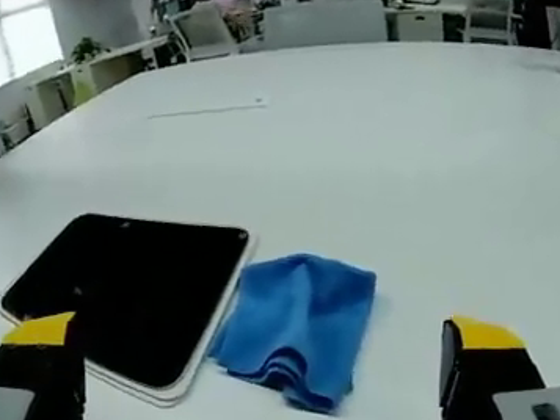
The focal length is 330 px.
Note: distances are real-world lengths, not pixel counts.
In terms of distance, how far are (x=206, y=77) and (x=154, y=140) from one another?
0.446 metres

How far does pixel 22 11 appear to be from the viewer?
124.47 inches

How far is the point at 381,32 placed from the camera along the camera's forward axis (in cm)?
100.2

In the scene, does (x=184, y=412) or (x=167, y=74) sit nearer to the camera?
(x=184, y=412)

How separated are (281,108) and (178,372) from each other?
1.529ft

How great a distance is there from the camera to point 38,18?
3.442 metres

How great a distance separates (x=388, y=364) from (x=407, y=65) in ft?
2.379

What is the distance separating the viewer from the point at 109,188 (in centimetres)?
39.9

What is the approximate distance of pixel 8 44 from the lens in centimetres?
312.9

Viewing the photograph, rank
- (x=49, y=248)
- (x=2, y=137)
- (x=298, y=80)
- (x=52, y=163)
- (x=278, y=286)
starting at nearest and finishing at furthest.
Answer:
1. (x=278, y=286)
2. (x=49, y=248)
3. (x=52, y=163)
4. (x=298, y=80)
5. (x=2, y=137)

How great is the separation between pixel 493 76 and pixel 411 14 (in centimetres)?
217.5

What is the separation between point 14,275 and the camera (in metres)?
0.270

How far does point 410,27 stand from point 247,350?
2.854 metres

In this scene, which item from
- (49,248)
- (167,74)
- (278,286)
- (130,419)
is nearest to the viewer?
(130,419)

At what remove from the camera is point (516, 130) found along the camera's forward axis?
14.69 inches

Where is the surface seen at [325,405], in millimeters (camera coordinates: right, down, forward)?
(26, 104, 153)

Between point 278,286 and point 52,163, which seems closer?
point 278,286

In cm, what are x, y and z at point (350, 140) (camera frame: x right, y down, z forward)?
(9.3, -8.9, 41.6)

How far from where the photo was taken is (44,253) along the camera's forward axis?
0.292 m

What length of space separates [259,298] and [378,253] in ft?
0.326

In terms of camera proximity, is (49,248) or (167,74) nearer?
(49,248)

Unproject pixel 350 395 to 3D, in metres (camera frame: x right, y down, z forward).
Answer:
(0.041, 0.105, 0.162)

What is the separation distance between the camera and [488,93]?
1.644 feet
